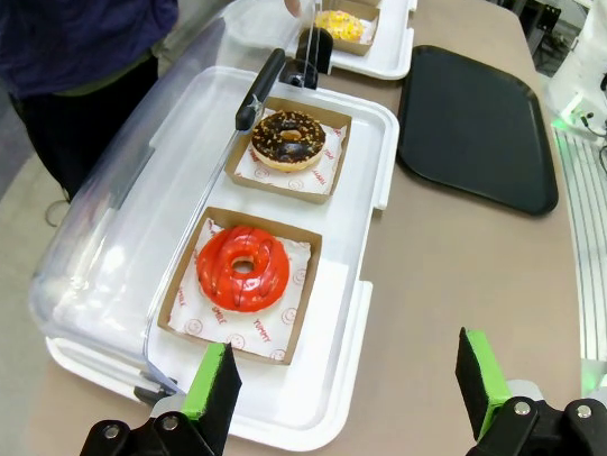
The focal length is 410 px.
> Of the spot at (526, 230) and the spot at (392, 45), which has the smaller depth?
the spot at (526, 230)
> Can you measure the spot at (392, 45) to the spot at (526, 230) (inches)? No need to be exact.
about 16 in
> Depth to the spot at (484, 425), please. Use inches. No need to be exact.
about 4 in
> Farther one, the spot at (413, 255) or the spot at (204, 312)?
the spot at (413, 255)
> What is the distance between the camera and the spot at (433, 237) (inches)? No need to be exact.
about 19 in
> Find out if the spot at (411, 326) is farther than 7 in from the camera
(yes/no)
yes
